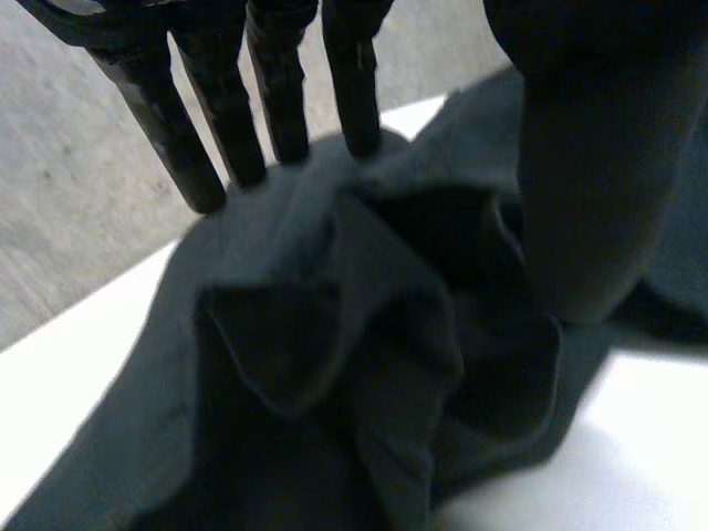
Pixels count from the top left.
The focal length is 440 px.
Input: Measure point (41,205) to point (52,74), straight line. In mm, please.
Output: Approximately 163 mm
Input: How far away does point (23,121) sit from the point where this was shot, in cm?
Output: Approximately 51.8 cm
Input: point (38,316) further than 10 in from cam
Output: Yep
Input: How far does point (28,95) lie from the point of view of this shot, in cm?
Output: Approximately 51.9 cm
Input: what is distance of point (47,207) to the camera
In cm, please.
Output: Approximately 53.8 cm
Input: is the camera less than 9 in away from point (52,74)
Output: Nope
